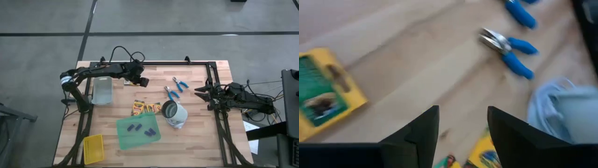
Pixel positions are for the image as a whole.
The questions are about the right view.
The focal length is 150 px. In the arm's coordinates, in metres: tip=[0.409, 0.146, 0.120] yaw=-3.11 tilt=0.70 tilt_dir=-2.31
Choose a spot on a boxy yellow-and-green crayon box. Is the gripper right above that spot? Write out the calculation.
Boxy yellow-and-green crayon box: pixel (325, 93)
Where the gripper would land: (418, 108)
Gap right in the picture ≈ -0.097 m
Gap up in the picture ≈ 0.016 m
Picture right, in the arm's axes = (cos(yaw), sin(yaw)) = (cos(-3.11), sin(-3.11)) = (-1.000, -0.032)
Picture up, in the arm's axes = (-sin(yaw), cos(yaw)) = (0.032, -1.000)
Move = gap right · picture right + gap up · picture up = -0.097 · (-1.000, -0.032) + 0.016 · (0.032, -1.000) = (0.098, -0.013) m
Target = tip + move = (0.409, 0.146) + (0.098, -0.013) = (0.507, 0.133) m
Length of the move = √(0.098² + (-0.013)²) = 0.099 m
Lined up (within 0.02 m)? 0.099 ≥ 0.02, so no
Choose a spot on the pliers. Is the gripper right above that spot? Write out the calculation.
Pliers: pixel (507, 48)
Where the gripper would land: (418, 108)
Gap right in the picture ≈ 0.144 m
Gap up in the picture ≈ 0.099 m
Picture right, in the arm's axes = (cos(yaw), sin(yaw)) = (cos(-3.11), sin(-3.11)) = (-1.000, -0.032)
Picture up, in the arm's axes = (-sin(yaw), cos(yaw)) = (0.032, -1.000)
Move = gap right · picture right + gap up · picture up = 0.144 · (-1.000, -0.032) + 0.099 · (0.032, -1.000) = (-0.141, -0.104) m
Target = tip + move = (0.409, 0.146) + (-0.141, -0.104) = (0.268, 0.042) m
Length of the move = √((-0.141)² + (-0.104)²) = 0.175 m
Lined up (within 0.02 m)? 0.175 ≥ 0.02, so no
